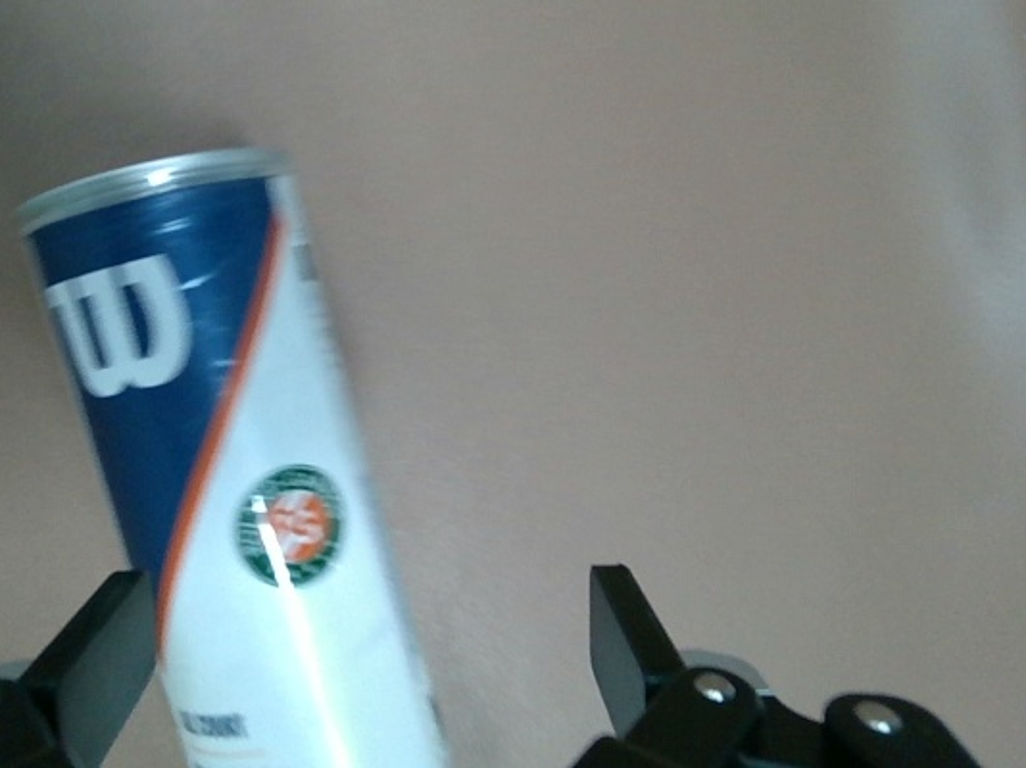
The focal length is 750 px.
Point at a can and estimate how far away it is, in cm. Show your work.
Pixel: (183, 298)
Edges: (117, 511), (360, 446)
Size in pixels = sqrt((360 - 117)^2 + (511 - 446)^2) = 252 px
Actual size: about 6.1 cm
Depth = focal length * actual size / size in pixels = 750 * 6.1 / 252 = 18.2 cm
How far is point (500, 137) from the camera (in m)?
0.275
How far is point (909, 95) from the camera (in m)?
0.327
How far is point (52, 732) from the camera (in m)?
0.108
